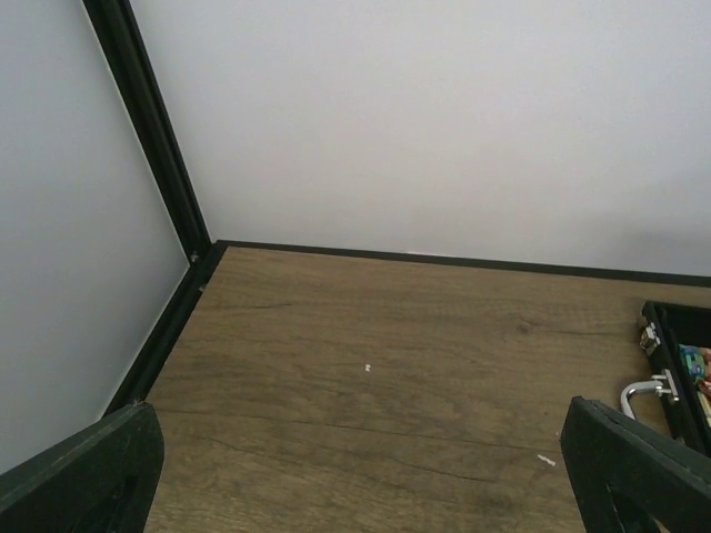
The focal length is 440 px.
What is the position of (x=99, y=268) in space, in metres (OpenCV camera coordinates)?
(-0.275, -0.002, 0.455)

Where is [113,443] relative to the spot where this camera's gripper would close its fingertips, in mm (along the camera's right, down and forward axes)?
(-45, -3, -18)

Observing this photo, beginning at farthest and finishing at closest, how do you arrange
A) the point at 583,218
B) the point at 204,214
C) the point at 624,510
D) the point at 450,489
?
the point at 204,214 > the point at 583,218 > the point at 450,489 > the point at 624,510

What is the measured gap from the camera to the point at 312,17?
0.406m

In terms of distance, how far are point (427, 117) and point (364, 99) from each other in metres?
0.068

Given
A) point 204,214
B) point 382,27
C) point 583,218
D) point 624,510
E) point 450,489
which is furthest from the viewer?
point 204,214

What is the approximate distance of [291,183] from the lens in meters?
0.546

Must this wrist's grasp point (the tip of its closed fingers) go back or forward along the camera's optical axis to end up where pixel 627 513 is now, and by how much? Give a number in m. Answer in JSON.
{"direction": "back", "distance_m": 0.017}

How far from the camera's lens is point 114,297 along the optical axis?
483 millimetres

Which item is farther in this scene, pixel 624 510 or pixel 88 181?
pixel 88 181

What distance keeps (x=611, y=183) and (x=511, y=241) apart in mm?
129

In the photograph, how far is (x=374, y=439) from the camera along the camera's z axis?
1.297 ft

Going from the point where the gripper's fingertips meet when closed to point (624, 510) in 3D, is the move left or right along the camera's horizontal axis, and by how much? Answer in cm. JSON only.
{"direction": "right", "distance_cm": 4.8}

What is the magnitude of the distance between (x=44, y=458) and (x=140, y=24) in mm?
490

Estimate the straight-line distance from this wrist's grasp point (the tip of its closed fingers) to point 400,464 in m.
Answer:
0.316

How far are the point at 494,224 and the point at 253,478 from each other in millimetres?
391

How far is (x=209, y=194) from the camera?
1.895ft

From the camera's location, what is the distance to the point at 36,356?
0.384m

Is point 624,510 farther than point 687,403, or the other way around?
point 687,403

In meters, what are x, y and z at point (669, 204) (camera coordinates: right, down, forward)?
(0.351, -0.074, 0.488)

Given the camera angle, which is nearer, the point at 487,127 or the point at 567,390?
the point at 567,390

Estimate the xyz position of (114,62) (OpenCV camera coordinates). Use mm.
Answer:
(-251, -212, 440)

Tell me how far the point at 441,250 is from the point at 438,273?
0.051 metres

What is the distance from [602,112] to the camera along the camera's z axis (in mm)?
428

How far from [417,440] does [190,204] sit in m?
0.411

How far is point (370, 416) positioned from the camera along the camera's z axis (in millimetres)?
412

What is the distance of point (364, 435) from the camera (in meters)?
0.398
